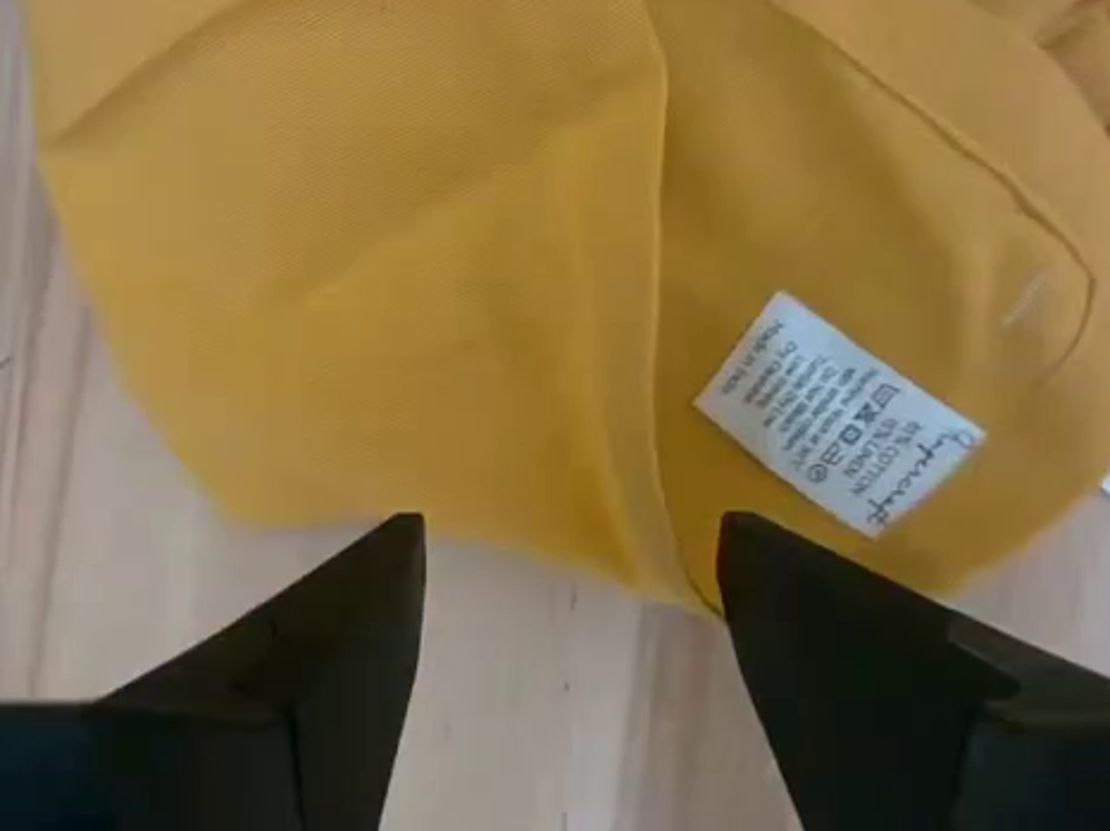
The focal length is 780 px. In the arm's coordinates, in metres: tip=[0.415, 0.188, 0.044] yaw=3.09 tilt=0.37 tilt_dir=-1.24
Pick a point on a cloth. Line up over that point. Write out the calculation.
Cloth: at (449, 198)
Where the gripper would land: (585, 503)
Offset right in the image ≈ -0.025 m
Offset up in the image ≈ 0.056 m
Image right, in the arm's axes = (cos(yaw), sin(yaw)) = (cos(3.09), sin(3.09)) = (-0.999, 0.052)
Image up, in the arm's axes = (-sin(yaw), cos(yaw)) = (-0.052, -0.999)
Move = offset right × image right + offset up × image up = -0.025 × (-0.999, 0.052) + 0.056 × (-0.052, -0.999) = (0.022, -0.057) m
Goal = tip + move = (0.415, 0.188) + (0.022, -0.057) = (0.437, 0.131) m
Distance to move = √(0.022² + (-0.057)²) = 0.061 m
Lined up to begin with (within 0.02 m)? 0.061 ≥ 0.02, so no
